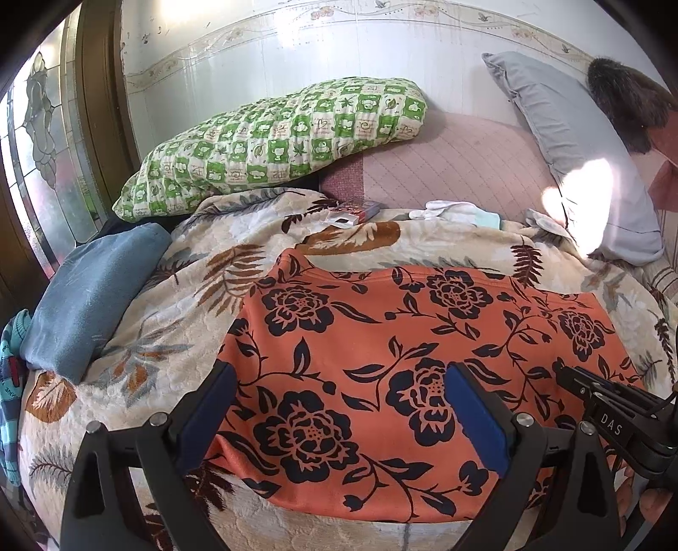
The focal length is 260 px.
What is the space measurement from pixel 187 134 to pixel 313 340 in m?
0.520

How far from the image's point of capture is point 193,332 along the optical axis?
0.905 feet

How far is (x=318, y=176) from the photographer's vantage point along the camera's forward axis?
1.687ft

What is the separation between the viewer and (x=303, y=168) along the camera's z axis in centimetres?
43.1

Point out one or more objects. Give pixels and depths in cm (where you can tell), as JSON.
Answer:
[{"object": "small box", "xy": [356, 212], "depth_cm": 43.5}, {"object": "green checked pillow", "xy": [276, 140], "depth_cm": 38.4}, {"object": "folded blue cloth", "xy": [89, 297]}, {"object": "cream leaf-print blanket", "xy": [191, 276], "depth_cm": 34.3}, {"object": "grey pillow", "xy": [572, 148]}]

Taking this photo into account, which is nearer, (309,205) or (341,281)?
(341,281)

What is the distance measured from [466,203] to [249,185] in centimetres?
41.2

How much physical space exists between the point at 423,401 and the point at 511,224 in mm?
419

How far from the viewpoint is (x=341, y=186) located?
0.498m

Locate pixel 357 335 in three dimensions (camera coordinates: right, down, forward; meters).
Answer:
(0.017, 0.038, 0.225)

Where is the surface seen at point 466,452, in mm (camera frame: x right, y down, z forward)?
(92, 115, 145)

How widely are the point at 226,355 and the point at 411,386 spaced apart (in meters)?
0.154

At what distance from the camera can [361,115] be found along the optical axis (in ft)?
1.197

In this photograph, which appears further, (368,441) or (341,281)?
(341,281)

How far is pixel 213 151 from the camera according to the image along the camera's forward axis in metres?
0.393

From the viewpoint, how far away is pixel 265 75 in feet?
1.953

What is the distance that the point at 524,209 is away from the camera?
0.421m

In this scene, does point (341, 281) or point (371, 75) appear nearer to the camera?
point (341, 281)
